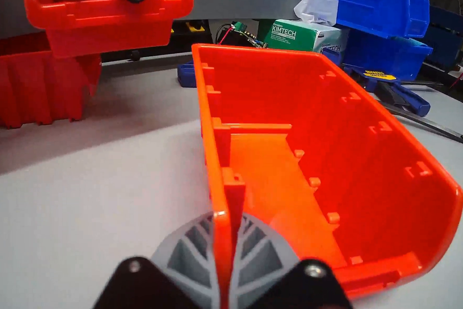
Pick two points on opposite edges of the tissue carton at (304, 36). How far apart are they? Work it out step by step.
True size ≈ 15.5 cm
Edges: (258, 32), (347, 40)
Apparent size = √((347 − 258)² + (40 − 32)²) = 89 px
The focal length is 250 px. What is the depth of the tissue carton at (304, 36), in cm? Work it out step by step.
Depth = focal length × true size / apparent size = 250 × 15.5 / 89 = 43.5 cm
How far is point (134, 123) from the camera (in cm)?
25.1
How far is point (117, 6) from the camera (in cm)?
14.3
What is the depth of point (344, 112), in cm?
17.0
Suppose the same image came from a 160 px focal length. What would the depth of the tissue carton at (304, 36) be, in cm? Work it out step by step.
Depth = focal length × true size / apparent size = 160 × 15.5 / 89 = 27.9 cm
